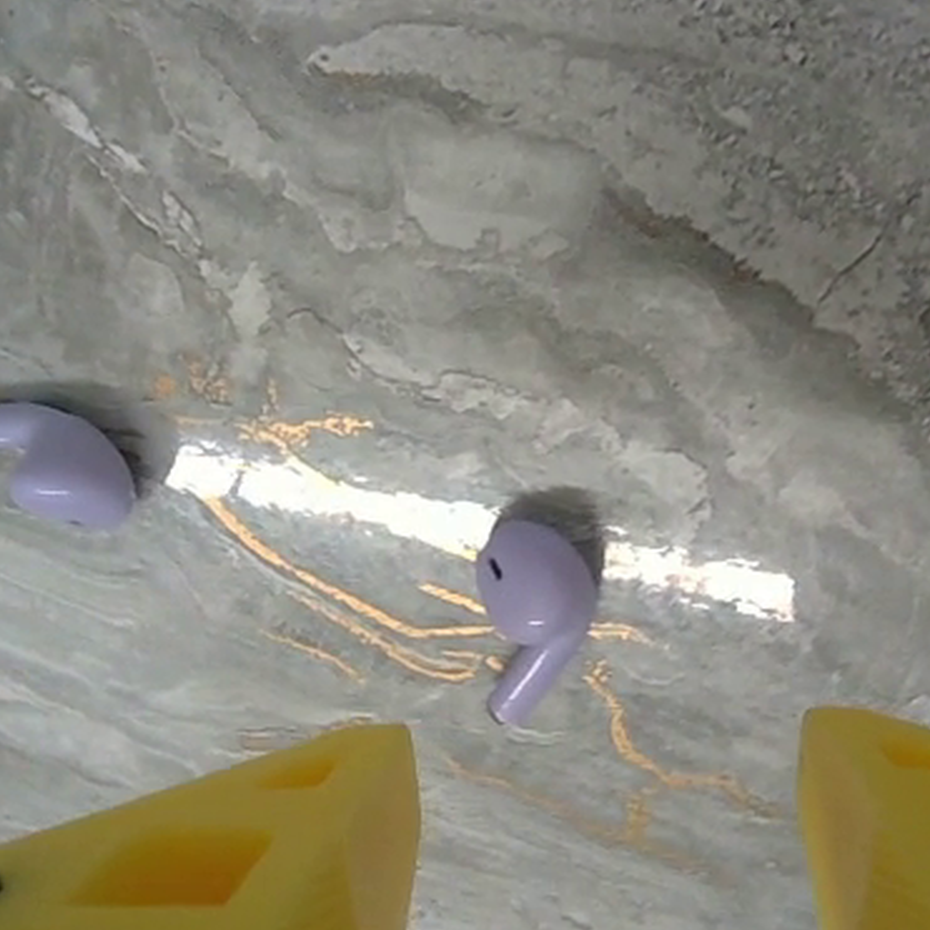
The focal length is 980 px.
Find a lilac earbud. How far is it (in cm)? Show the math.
Location: (71, 477)
Opposite edges: (11, 489), (60, 411)
Span in pixels = sqrt((60 - 11)**2 + (489 - 411)**2) = 92 px
True span ~ 1.2 cm
Distance from the camera = focal length * true span / span in pixels = 980 * 1.2 / 92 = 12.8 cm
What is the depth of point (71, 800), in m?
0.168
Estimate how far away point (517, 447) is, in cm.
13.3
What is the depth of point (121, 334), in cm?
13.5
